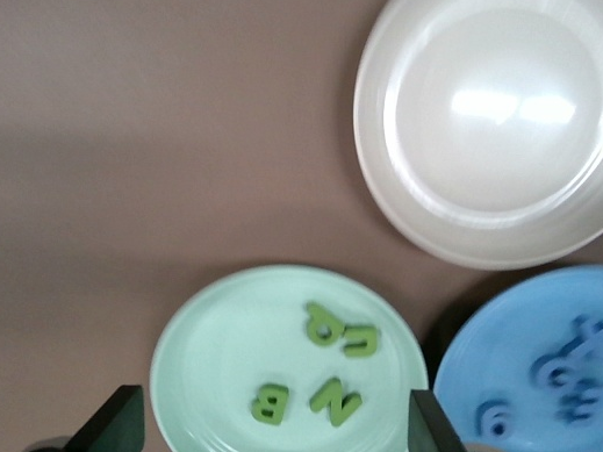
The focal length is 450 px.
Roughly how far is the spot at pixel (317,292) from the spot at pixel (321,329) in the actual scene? The distance is about 30 millimeters.
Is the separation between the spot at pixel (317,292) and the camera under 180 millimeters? nope
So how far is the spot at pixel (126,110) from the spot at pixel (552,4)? That's roughly 279 millimeters.
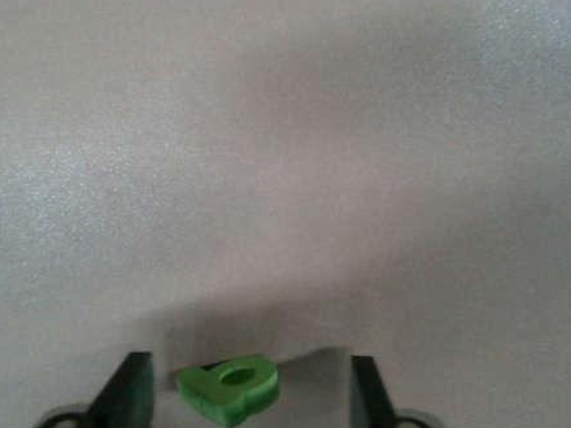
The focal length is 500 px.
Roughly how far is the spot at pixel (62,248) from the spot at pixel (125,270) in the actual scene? The distance is about 21 millimeters.
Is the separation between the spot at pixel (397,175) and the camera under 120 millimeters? nope
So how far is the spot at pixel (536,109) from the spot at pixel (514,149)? That's roughly 13 millimeters.
